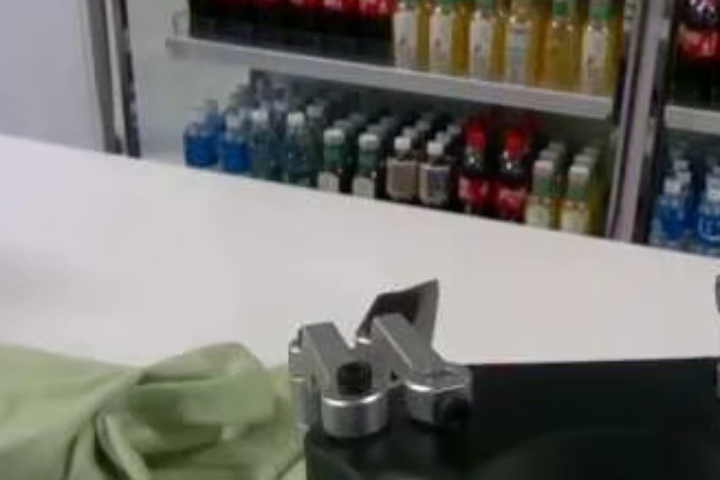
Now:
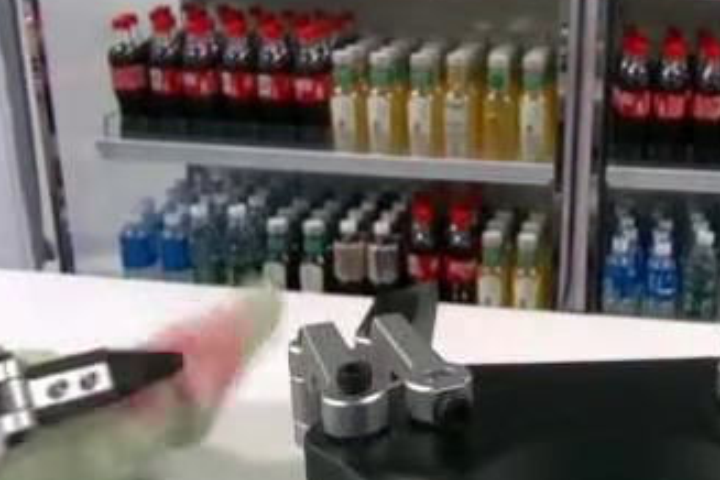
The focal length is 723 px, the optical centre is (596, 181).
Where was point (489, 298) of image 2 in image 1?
[536, 225]
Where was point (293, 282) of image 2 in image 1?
[346, 193]
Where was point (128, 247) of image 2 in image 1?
[192, 146]
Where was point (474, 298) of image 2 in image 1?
[521, 224]
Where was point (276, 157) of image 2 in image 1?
[337, 69]
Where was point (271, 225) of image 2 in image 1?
[328, 136]
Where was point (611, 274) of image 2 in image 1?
[660, 214]
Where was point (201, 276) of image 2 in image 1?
[258, 180]
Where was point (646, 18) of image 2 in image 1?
out of view
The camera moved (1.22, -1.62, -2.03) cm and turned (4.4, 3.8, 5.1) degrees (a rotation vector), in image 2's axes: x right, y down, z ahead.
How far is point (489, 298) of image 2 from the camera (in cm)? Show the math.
Match in image 1: (536, 225)
Lens distortion: small
Corrected for the turn = (536, 225) rotated by (-4.4, -3.8, -5.1) degrees = (493, 289)
Parallax in y = 289 - 298 = -9 px, too small to triangulate
Depth ≈ 145.0 cm
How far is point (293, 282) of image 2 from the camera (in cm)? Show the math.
Match in image 1: (346, 193)
Lens distortion: small
Corrected for the turn = (346, 193) rotated by (-4.4, -3.8, -5.1) degrees = (294, 275)
Parallax in y = 275 - 282 = -7 px, too small to triangulate
Depth ≈ 148.5 cm
